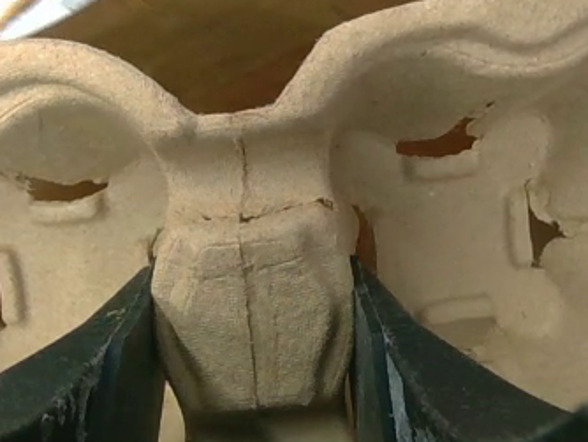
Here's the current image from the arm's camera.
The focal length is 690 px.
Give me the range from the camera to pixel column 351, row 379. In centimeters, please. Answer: 13 cm.
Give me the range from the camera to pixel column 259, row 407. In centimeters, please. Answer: 12 cm.
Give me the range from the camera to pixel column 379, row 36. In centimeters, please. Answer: 12 cm.
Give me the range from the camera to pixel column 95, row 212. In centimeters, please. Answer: 16 cm.
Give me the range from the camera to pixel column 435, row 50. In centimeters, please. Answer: 12 cm.
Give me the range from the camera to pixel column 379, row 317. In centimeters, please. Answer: 11 cm.
